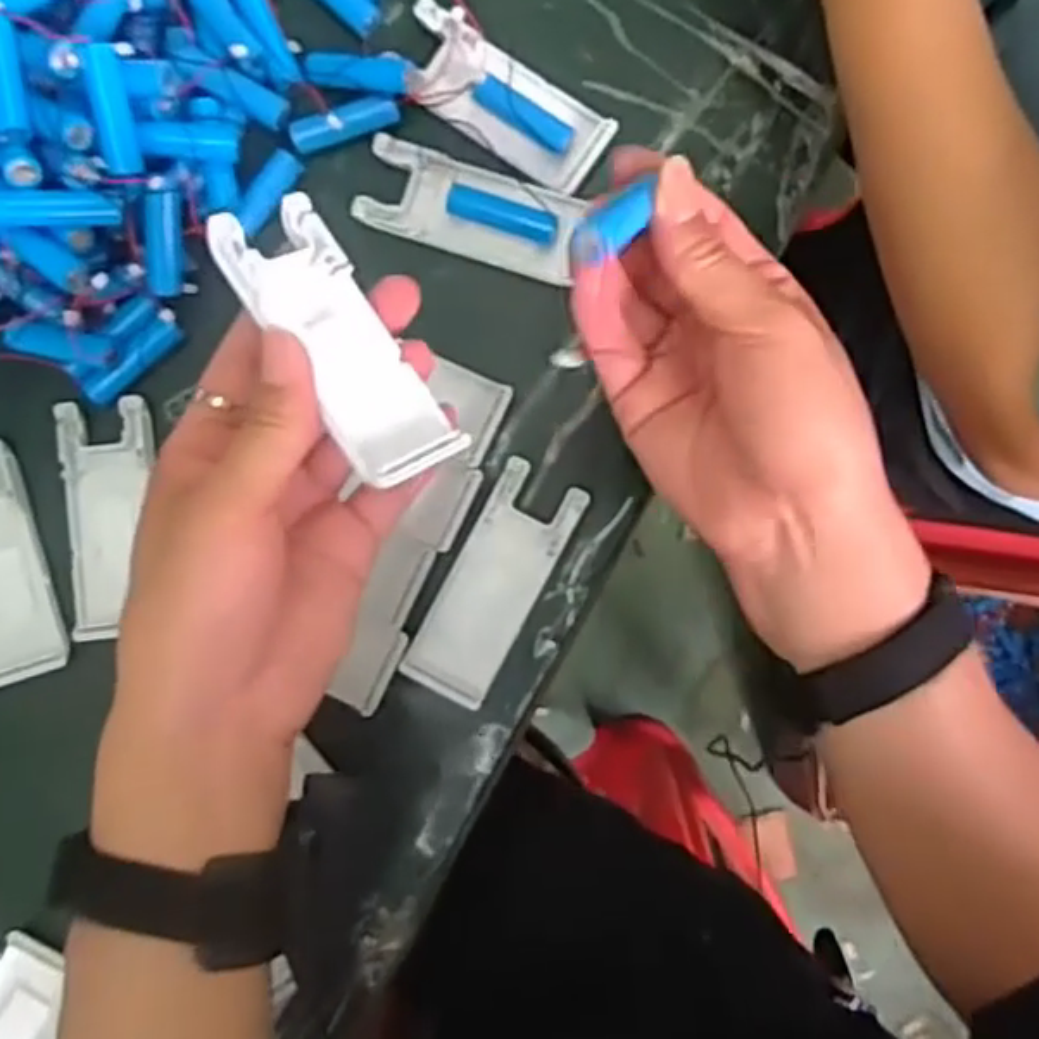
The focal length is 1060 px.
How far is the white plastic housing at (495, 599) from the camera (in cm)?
45.6
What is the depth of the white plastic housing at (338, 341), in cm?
35.2
